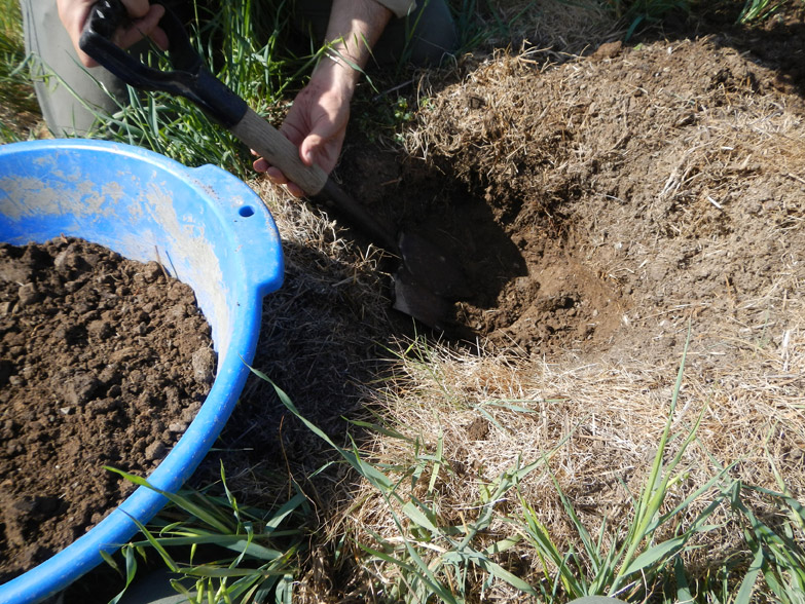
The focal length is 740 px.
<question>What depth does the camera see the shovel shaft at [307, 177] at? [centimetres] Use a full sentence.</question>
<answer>The shovel shaft at [307, 177] appears at a camera distance of 98.4 centimeters.</answer>
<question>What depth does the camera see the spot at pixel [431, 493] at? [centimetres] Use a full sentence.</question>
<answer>The spot at pixel [431, 493] appears at a camera distance of 82.8 centimeters.</answer>
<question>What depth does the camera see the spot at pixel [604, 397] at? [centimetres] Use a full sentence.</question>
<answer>The spot at pixel [604, 397] appears at a camera distance of 90.4 centimeters.</answer>
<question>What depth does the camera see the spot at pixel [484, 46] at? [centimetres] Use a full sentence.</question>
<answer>The spot at pixel [484, 46] appears at a camera distance of 118.9 centimeters.</answer>
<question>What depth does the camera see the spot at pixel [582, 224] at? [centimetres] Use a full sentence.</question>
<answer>The spot at pixel [582, 224] appears at a camera distance of 114.1 centimeters.</answer>
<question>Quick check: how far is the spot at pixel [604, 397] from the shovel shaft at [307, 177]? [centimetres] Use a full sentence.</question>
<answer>The 3D distance between the spot at pixel [604, 397] and the shovel shaft at [307, 177] comes to 47.5 centimeters.</answer>
